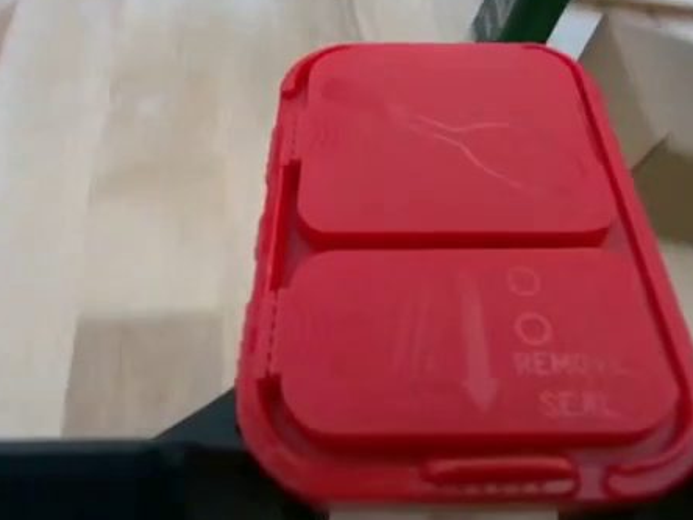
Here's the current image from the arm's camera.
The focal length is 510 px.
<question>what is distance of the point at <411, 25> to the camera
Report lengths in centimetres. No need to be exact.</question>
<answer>Close to 31 cm.</answer>
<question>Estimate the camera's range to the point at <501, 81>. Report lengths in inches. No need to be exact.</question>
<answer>Depth: 3 in.</answer>
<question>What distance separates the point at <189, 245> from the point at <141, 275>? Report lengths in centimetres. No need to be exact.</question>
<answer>Approximately 2 cm.</answer>
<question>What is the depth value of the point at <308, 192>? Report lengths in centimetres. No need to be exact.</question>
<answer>Roughly 7 cm.</answer>
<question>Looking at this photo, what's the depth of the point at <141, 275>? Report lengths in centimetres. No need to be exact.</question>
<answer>Somewhere near 18 cm.</answer>
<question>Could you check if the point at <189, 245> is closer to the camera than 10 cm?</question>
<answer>No.</answer>
